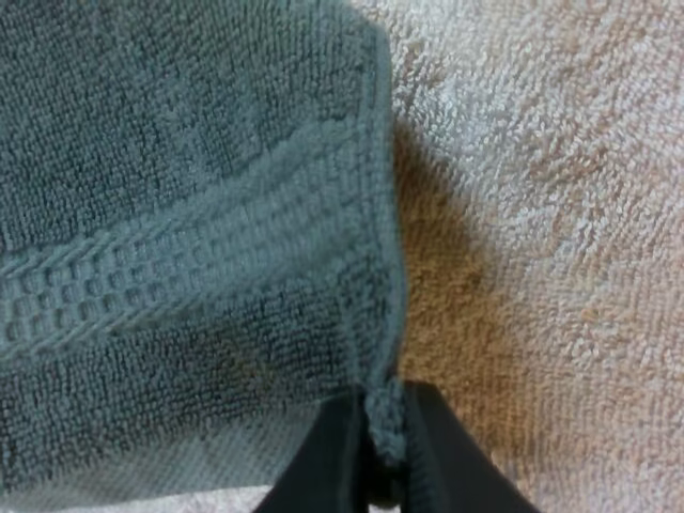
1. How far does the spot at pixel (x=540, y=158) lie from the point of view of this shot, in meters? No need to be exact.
~0.17 meters.
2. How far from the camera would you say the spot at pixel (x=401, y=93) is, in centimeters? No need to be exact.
~17 centimeters.
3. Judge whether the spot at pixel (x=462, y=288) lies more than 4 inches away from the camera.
Yes.
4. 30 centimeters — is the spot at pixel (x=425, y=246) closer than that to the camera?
Yes.
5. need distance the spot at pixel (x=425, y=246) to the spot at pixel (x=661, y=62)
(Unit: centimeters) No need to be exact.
~7 centimeters.
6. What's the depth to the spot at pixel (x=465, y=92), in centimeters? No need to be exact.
~17 centimeters.
